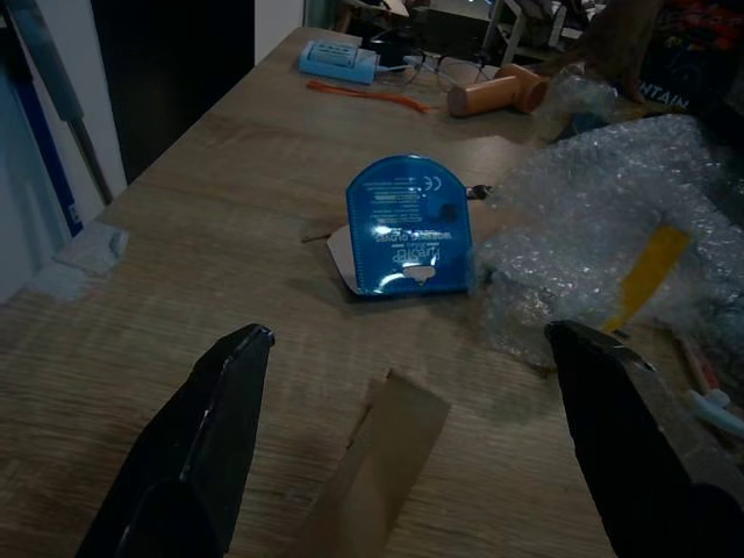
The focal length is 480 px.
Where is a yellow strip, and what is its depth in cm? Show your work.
Pixel: (645, 262)
Edges: (629, 271), (657, 288)
Size in pixels = sqrt((657 - 629)^2 + (288 - 271)^2) = 33 px
Actual size ≈ 1.6 cm
Distance = focal length * actual size / size in pixels = 480 * 1.6 / 33 = 23.3 cm
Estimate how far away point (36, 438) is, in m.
0.166
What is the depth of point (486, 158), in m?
0.431
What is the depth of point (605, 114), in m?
0.517
